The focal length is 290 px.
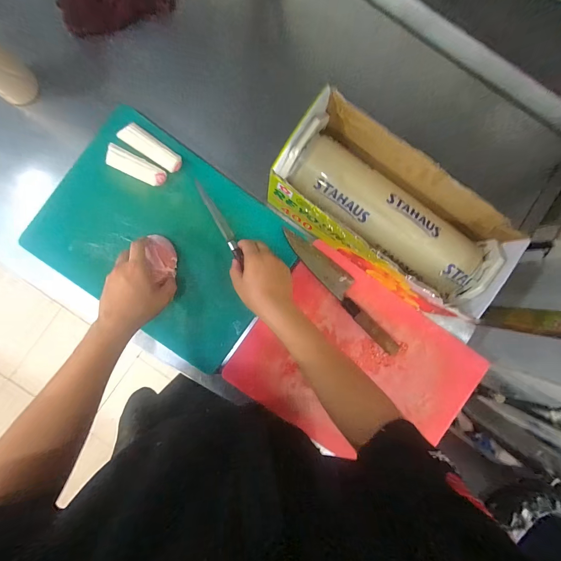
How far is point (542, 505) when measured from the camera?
517mm

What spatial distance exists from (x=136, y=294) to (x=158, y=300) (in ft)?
0.11

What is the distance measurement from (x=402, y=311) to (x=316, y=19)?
2.308 ft

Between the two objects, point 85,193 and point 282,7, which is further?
point 282,7

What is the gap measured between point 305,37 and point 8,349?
1.72 metres

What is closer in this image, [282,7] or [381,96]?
[282,7]

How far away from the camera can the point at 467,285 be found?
0.45m

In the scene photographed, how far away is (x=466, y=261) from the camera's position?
0.45 m

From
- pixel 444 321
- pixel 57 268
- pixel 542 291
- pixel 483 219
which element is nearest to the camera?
pixel 483 219

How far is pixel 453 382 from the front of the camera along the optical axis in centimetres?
52.6

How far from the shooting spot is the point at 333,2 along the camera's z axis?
685 mm

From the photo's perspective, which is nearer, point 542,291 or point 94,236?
point 94,236

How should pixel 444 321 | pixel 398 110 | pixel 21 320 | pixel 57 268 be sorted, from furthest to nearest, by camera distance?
pixel 21 320 → pixel 398 110 → pixel 444 321 → pixel 57 268

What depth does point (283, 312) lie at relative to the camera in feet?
1.37

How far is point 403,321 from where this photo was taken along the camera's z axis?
0.53 metres

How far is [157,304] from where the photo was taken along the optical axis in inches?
16.88

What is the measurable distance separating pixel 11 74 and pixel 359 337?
0.71 metres

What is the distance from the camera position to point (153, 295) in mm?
427

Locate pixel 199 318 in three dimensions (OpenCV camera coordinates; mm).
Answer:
(-142, 68, 508)

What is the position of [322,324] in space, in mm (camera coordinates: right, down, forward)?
(74, 78, 515)

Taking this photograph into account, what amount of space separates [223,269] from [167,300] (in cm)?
11.0

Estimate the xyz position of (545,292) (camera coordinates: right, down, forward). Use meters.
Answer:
(0.572, 0.027, 0.639)

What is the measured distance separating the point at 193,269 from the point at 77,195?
0.758ft
